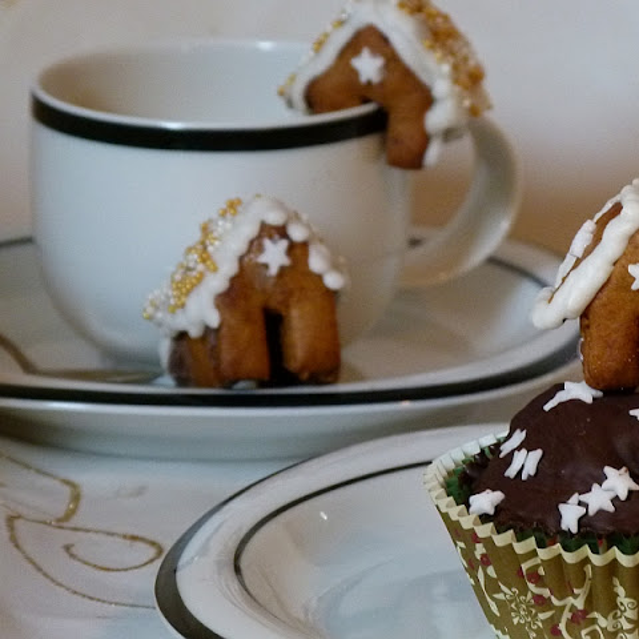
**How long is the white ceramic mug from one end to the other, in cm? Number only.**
10.6

